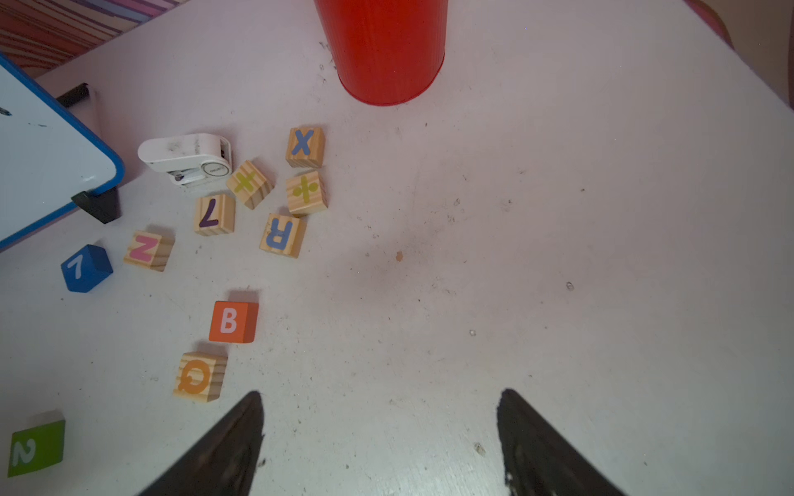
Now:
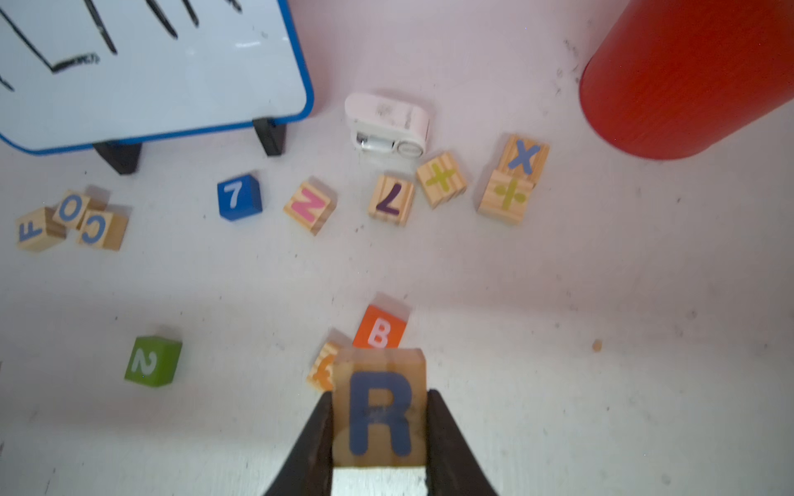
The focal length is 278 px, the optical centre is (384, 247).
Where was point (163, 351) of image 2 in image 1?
[44, 434]
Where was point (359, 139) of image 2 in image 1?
[177, 178]
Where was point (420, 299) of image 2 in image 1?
[260, 284]
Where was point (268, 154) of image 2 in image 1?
[104, 222]
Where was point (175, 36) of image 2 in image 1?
out of view
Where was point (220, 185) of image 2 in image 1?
[63, 265]
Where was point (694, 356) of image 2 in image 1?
[466, 232]
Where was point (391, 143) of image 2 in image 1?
[200, 170]
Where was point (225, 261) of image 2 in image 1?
[89, 329]
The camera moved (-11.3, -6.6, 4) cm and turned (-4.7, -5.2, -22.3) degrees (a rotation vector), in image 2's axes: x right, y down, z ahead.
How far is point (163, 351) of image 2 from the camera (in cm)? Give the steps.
Same point in image 1: (44, 434)
Lens distortion: small, but non-square pixels can throw off triangulation
Depth by eye: about 21.9 cm
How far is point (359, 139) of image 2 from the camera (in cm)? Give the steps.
Same point in image 1: (177, 178)
Lens distortion: small
With the camera's turn undone = (177, 178) rotated by (4.7, 5.2, 22.3) degrees = (251, 90)
Shift in x = 251 - 359 = -108 px
Pixels from centre = 251 - 384 = -133 px
Depth = (focal length * move right - pixels from centre * move ahead) / shift = (278 * (-11.3) - (-133) * 4) / (-108) = (-3141.4 - (-532)) / (-108) = -2609.4 / (-108) = 24.2 cm
